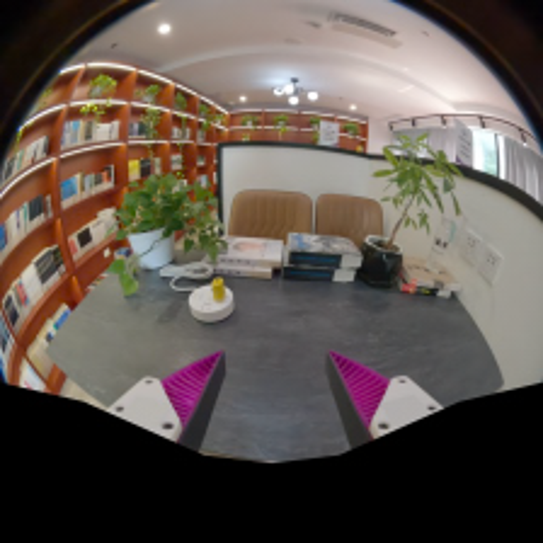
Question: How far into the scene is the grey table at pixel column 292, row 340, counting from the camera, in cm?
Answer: 39.5

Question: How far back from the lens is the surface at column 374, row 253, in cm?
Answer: 53.4

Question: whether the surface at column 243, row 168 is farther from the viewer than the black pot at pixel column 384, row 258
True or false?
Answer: True

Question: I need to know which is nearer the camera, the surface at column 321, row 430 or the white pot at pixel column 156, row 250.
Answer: surface at column 321, row 430

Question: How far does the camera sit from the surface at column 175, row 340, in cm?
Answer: 37.4

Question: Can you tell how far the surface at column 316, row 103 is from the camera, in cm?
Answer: 326.4

